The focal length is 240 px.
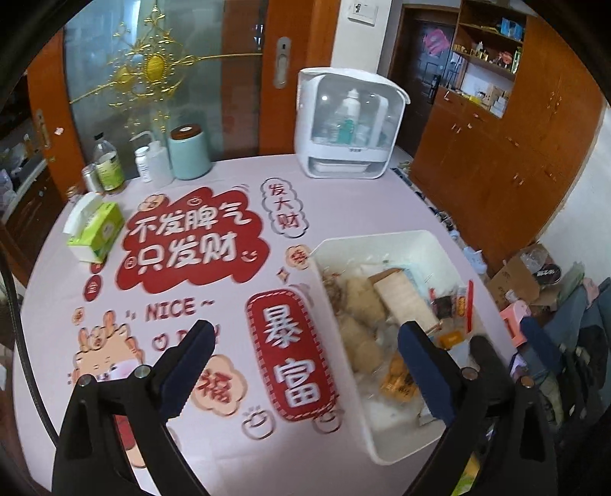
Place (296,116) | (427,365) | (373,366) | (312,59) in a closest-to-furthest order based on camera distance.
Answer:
1. (427,365)
2. (373,366)
3. (312,59)
4. (296,116)

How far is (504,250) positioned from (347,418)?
177.1 cm

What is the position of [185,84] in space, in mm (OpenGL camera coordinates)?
(-322, 477, -447)

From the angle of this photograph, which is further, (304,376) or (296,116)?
(296,116)

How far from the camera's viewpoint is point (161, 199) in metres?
0.504

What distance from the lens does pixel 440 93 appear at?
1403 millimetres

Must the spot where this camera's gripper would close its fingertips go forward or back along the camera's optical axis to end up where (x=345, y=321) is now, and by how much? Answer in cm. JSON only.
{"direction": "forward", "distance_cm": 15.8}

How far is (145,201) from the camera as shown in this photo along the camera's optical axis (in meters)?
0.498

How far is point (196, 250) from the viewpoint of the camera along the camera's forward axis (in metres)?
0.420

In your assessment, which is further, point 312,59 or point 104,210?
point 312,59

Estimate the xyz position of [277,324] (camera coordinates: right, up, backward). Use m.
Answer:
(-0.041, -0.100, -0.349)

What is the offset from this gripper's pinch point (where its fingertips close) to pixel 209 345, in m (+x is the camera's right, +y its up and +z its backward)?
(-0.046, -0.007, 0.029)

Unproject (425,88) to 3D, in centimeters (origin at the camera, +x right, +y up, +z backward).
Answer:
(143.5, 200.7, -194.8)

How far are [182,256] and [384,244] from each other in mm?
370

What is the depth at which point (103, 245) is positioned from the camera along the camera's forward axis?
0.366 meters

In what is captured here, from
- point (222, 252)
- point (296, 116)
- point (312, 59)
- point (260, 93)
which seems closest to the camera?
point (222, 252)

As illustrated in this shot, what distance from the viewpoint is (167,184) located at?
0.543 meters

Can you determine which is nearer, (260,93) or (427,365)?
(427,365)

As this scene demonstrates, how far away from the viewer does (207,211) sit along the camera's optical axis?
490mm

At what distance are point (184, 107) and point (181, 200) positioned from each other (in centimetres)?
29.4

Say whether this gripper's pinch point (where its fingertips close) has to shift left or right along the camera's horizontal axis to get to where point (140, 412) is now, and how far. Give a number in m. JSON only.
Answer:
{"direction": "left", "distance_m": 0.051}

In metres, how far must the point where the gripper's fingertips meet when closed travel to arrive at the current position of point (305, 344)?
0.223

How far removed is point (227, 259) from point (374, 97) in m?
0.513

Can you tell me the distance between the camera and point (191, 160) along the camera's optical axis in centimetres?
52.3

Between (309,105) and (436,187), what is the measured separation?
186.6cm

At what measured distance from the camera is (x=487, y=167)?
4.158 feet

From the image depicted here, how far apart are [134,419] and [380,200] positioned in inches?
24.75
